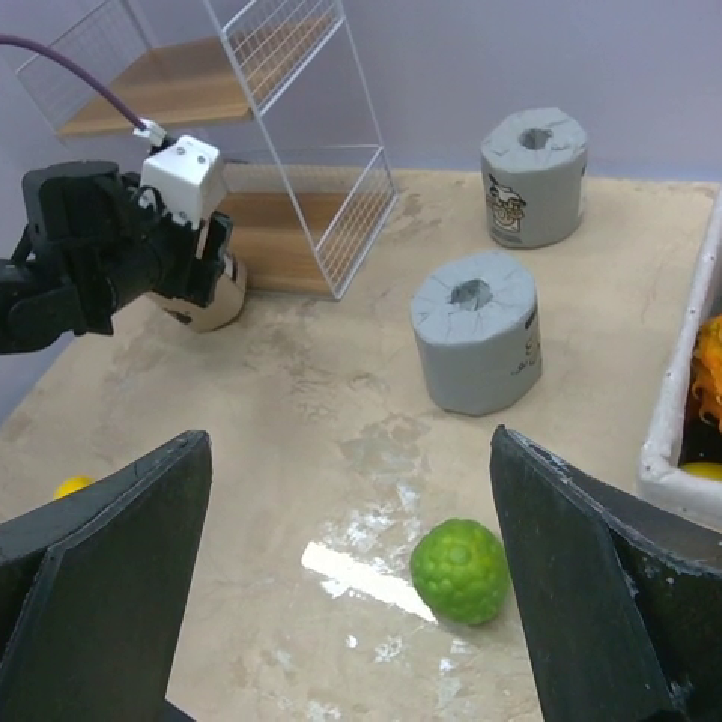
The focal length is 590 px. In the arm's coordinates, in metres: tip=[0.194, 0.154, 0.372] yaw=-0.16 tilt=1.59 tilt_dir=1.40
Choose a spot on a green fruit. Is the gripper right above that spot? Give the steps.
Green fruit: pixel (459, 564)
Spot straight below the gripper: (512, 718)
Offset right in the picture: about -0.015 m
Offset up in the picture: about 0.085 m
Picture right, in the arm's axes = (cos(yaw), sin(yaw)) = (cos(-0.16), sin(-0.16)) = (0.987, -0.159)
Picture up, in the arm's axes = (-sin(yaw), cos(yaw)) = (0.159, 0.987)
Move = offset right * picture right + offset up * picture up = -0.015 * (0.987, -0.159) + 0.085 * (0.159, 0.987) = (-0.001, 0.086) m
New position = tip + move = (0.194, 0.154) + (-0.001, 0.086) = (0.193, 0.240) m
Distance to move = sqrt((-0.001)^2 + 0.086^2) = 0.086 m
Lined up (within 0.02 m)? 0.086 >= 0.02, so no
